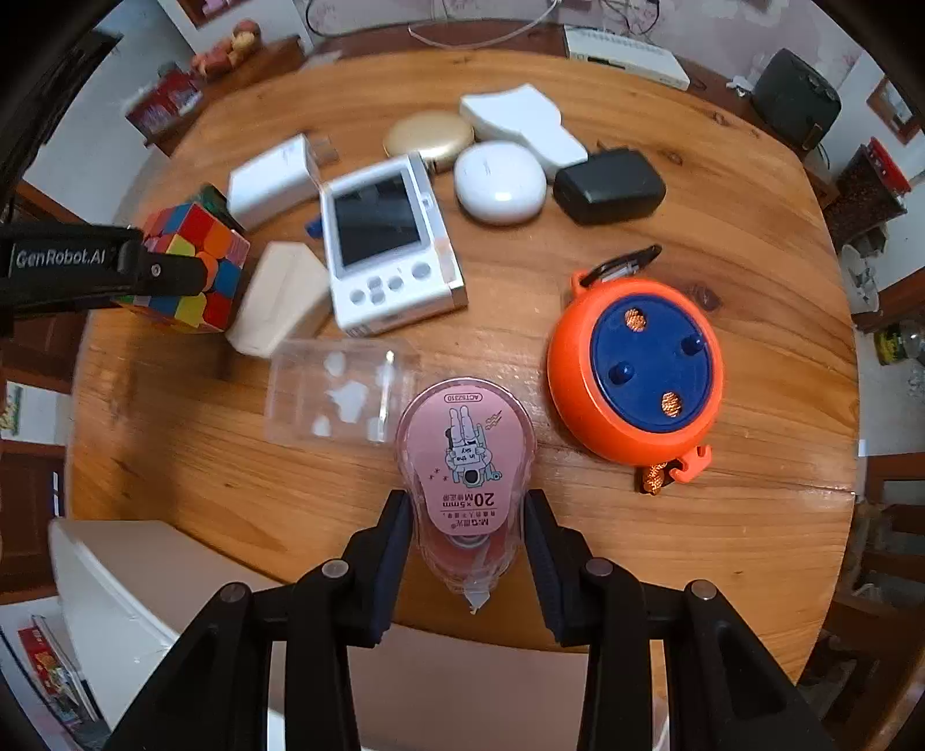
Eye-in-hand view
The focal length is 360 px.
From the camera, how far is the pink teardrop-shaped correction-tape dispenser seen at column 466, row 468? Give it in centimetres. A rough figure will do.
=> approximately 11 cm
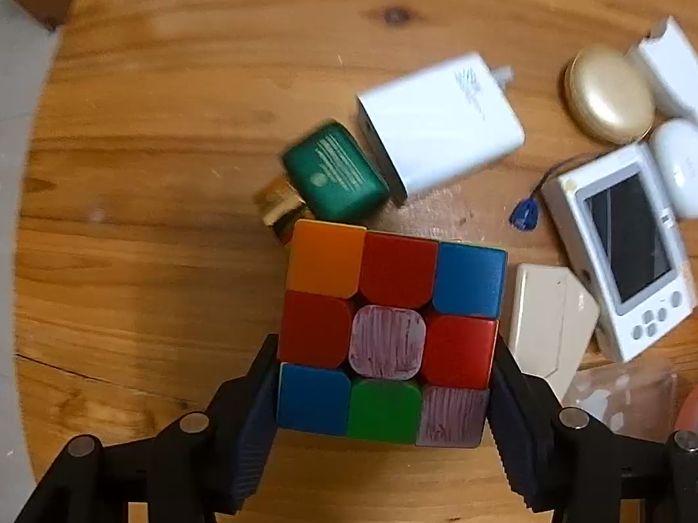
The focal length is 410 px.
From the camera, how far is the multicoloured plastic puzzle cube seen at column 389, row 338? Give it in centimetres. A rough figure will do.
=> approximately 10 cm
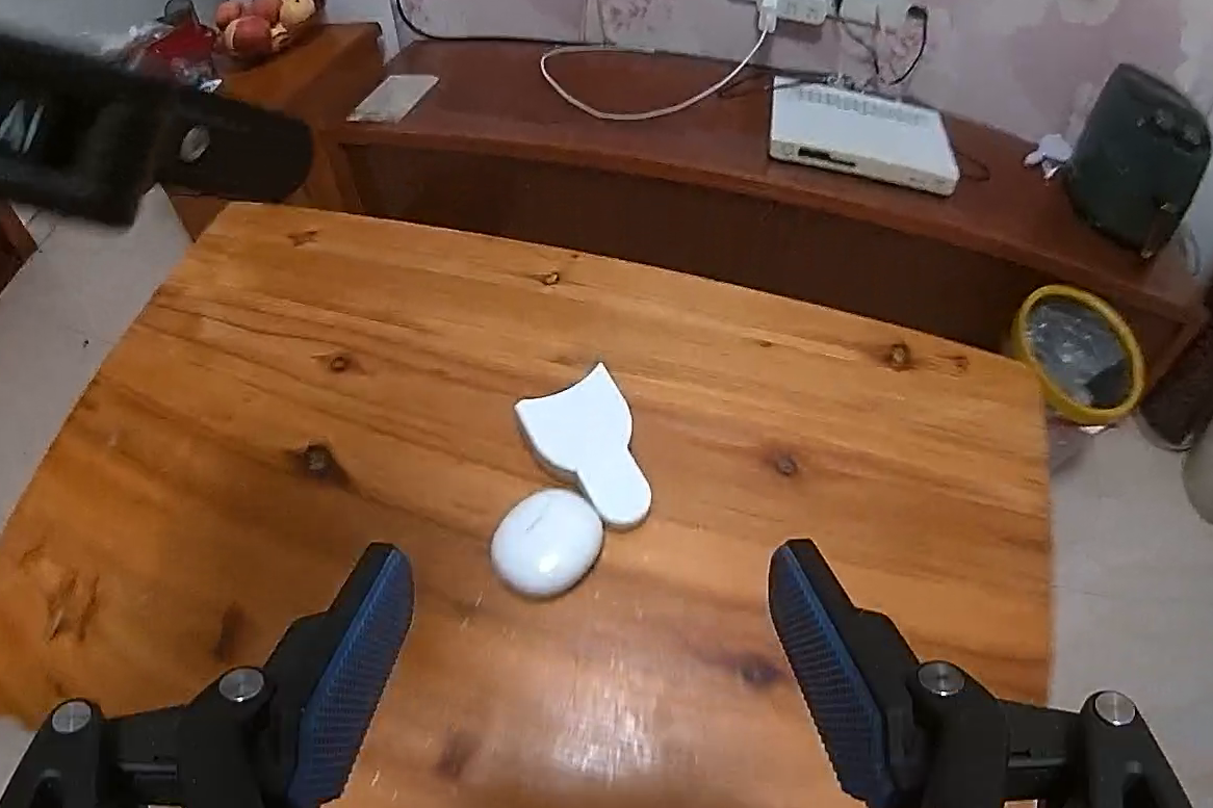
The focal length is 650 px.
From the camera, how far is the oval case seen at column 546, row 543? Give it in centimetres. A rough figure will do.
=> approximately 29 cm
